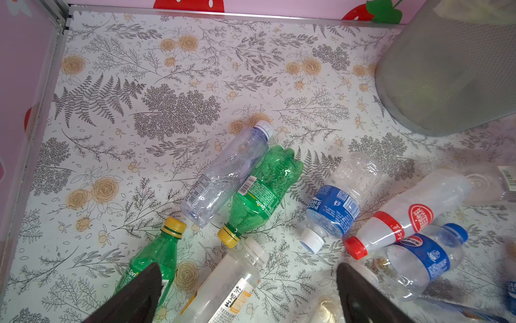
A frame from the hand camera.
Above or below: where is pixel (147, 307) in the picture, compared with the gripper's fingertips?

Below.

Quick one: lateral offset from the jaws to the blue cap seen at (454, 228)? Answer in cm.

Right: 33.1 centimeters.

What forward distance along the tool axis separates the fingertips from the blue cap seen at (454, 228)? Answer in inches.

About 6.1 inches.

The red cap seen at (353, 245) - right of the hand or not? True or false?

True.

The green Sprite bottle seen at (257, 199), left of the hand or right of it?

Right.

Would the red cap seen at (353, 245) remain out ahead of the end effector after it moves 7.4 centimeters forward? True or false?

True.

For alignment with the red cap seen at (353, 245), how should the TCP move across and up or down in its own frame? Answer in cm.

Right: 16.4 centimeters; down: 13.6 centimeters.

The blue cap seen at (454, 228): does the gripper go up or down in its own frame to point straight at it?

Down.

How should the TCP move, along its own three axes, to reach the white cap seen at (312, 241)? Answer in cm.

Right: 9.1 centimeters; down: 11.2 centimeters; forward: 12.4 centimeters.

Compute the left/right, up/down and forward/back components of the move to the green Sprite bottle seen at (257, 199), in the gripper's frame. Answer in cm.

Right: 1.1 centimeters; down: 5.7 centimeters; forward: 14.4 centimeters.

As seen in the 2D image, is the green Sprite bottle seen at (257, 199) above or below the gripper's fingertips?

Above.

